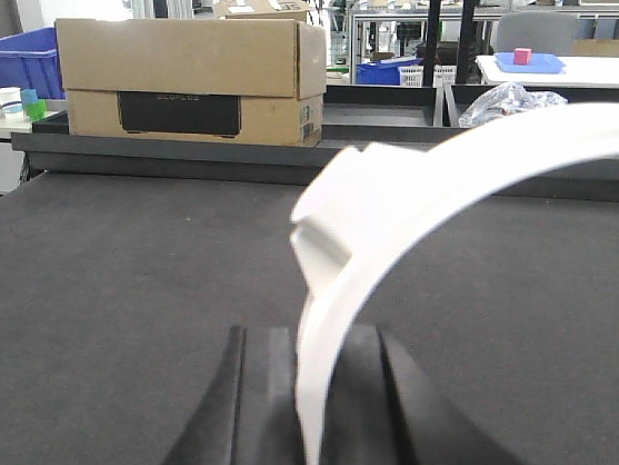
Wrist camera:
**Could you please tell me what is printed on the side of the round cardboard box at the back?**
The cardboard box is rectangular, not round.

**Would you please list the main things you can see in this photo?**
I can see a curved white object, dark gripper fingers, a dark flat surface, a large box, some blue containers, a crumpled clear plastic bag and a white table with a small pink object on a blue item.

**Depth reading at the blue bin at [10, 62]? Roughly is fine. Write numbers in words.**
Sixty-five inches

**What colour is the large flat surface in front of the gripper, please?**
The large flat surface is dark grey.

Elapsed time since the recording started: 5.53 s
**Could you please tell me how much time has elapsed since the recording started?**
5.53 s

